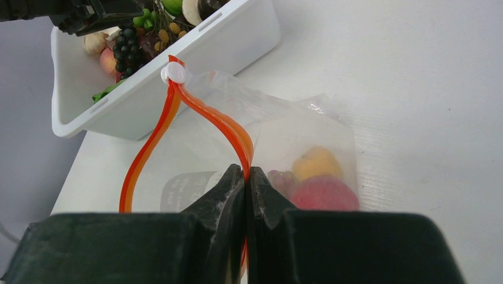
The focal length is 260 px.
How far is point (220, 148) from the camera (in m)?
0.449
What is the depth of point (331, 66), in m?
0.406
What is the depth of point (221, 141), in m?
0.452
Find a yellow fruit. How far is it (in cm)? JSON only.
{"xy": [317, 163], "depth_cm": 37.6}
